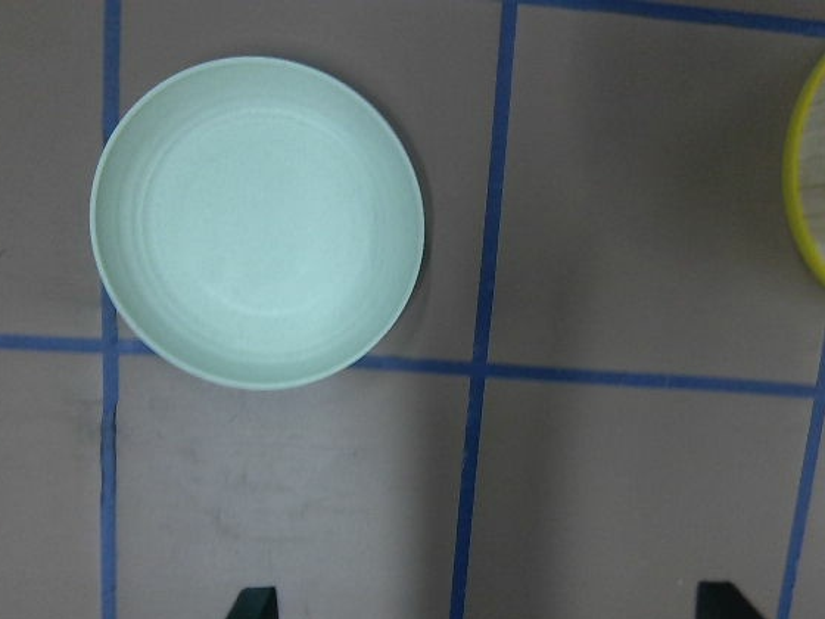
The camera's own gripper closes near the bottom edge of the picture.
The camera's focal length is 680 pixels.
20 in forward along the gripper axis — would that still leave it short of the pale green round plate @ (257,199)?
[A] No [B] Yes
[A] No
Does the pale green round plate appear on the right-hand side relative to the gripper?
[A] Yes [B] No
[B] No
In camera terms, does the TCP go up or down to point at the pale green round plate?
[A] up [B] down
[A] up
